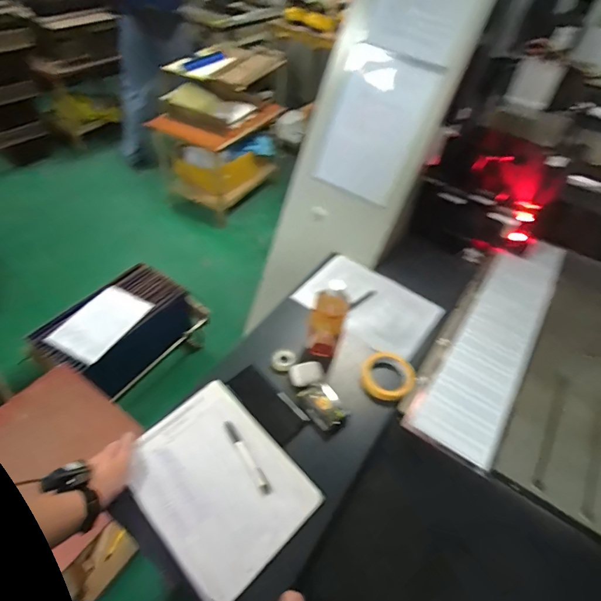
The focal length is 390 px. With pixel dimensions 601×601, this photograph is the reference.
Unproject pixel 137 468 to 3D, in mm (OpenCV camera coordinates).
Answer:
(-265, 273, 640)

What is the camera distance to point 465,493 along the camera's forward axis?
0.626m

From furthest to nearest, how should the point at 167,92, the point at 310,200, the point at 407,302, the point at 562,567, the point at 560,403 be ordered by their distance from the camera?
the point at 167,92 → the point at 310,200 → the point at 407,302 → the point at 560,403 → the point at 562,567

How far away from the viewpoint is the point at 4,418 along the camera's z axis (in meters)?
0.980

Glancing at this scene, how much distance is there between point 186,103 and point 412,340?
6.504 ft

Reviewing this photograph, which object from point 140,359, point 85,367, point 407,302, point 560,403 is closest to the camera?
point 560,403

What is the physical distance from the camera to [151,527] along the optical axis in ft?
1.901

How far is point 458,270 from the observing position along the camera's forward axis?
3.392 ft

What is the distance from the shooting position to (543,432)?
0.742 metres

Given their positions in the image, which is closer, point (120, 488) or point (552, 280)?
point (120, 488)

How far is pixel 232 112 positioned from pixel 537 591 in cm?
236.2

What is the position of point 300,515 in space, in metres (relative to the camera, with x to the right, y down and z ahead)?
(0.000, 0.331, 0.607)

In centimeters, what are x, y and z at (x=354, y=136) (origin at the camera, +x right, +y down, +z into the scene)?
(13.2, -39.9, 95.9)

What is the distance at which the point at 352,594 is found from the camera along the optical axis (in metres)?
0.578

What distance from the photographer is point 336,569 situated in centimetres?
59.4

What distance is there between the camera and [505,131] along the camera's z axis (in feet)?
3.098

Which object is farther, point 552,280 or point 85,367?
point 85,367

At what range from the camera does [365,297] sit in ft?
3.069

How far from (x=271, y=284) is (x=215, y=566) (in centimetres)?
71.4

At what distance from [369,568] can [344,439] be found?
19.1cm

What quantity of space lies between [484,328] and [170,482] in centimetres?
71.5

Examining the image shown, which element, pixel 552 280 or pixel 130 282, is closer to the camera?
pixel 552 280

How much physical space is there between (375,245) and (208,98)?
170.6 cm
